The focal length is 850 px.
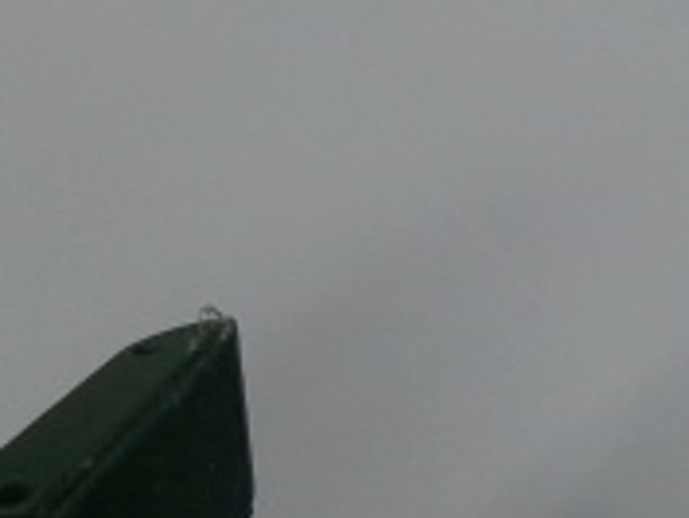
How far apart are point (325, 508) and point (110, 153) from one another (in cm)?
12.6

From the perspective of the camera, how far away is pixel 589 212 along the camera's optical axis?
0.641ft

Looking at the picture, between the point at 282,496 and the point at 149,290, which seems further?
the point at 149,290

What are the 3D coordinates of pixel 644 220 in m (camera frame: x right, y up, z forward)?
(0.070, 0.009, 0.190)

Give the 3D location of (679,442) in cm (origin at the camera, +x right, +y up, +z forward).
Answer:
(6.4, -3.5, 15.3)

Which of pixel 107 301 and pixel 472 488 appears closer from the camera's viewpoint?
pixel 472 488

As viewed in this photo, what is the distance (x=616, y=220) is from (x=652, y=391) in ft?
0.154

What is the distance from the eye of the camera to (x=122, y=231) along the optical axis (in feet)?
0.740

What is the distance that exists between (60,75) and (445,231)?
0.136 m

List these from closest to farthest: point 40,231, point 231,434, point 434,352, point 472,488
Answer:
point 231,434
point 472,488
point 434,352
point 40,231

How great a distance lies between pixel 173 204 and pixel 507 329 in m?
0.096

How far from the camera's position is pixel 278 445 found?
0.576 ft

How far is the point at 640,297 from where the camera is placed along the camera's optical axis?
177mm

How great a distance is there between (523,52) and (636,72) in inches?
1.30

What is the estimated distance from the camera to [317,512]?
16.4 cm

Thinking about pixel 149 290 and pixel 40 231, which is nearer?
pixel 149 290

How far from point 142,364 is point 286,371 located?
0.324ft

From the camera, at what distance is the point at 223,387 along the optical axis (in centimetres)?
9.3

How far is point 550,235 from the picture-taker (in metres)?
0.193

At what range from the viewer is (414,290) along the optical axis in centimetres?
19.3

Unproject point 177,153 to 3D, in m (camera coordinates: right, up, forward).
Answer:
(-0.043, 0.028, 0.241)

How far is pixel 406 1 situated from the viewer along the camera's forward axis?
264mm

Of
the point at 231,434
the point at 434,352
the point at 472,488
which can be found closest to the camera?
the point at 231,434
